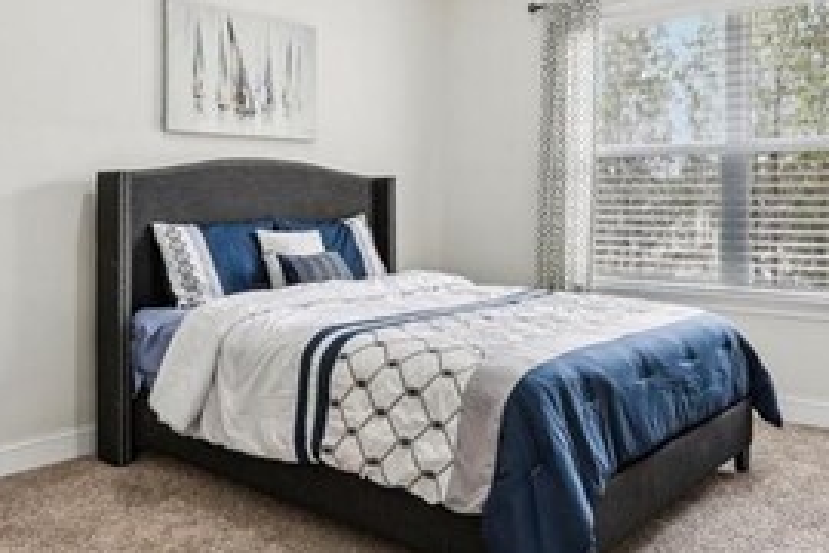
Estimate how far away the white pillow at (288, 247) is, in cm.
400.4
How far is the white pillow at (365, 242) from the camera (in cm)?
446.1
